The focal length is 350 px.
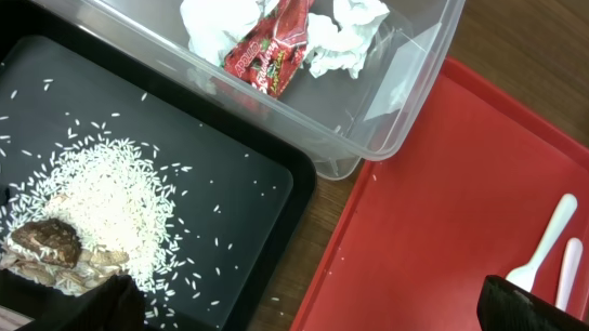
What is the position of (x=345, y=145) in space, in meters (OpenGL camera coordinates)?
(0.033, 0.013, -0.225)

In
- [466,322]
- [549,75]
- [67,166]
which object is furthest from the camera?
[549,75]

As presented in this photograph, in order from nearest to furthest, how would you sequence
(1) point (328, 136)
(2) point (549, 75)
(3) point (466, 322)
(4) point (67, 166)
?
(1) point (328, 136)
(4) point (67, 166)
(3) point (466, 322)
(2) point (549, 75)

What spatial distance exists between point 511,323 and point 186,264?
25.8 centimetres

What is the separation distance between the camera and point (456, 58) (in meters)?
0.38

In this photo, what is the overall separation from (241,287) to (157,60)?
0.19m

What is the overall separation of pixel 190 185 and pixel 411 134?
0.22 meters

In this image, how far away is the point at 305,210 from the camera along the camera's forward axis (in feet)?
0.97

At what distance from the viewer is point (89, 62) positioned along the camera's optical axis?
0.29m

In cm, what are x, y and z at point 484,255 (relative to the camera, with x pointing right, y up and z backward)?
(19.8, -9.4, -35.4)

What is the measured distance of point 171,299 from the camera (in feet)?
0.94

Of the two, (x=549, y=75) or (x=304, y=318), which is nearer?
(x=304, y=318)

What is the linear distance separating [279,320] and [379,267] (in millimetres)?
103

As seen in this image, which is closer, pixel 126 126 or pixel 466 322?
pixel 126 126

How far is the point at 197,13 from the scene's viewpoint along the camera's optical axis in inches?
11.54

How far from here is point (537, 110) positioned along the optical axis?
1.290 feet

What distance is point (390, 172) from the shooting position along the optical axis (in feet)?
1.12

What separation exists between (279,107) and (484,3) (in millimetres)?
326

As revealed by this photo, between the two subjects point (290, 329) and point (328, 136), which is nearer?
point (328, 136)

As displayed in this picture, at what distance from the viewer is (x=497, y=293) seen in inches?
3.28

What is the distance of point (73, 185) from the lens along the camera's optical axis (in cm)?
27.8

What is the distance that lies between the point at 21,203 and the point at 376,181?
11.46 inches

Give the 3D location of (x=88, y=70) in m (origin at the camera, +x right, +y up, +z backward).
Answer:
(-0.166, 0.076, -0.291)
